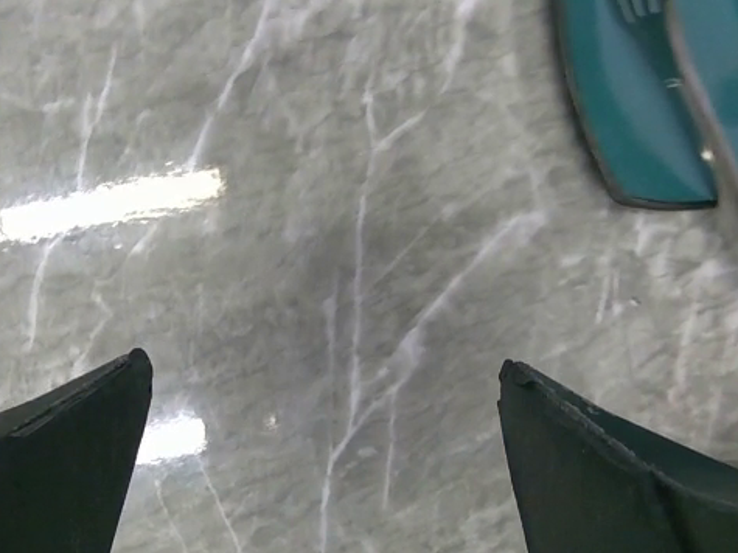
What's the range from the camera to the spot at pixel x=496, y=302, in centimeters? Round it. 30 cm
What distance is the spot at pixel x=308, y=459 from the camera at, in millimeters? 286 mm
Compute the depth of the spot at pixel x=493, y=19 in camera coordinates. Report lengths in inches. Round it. 11 in
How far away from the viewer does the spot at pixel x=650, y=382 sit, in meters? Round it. 0.32 m
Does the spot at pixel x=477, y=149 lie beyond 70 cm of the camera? no
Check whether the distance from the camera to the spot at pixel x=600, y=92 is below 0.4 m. yes
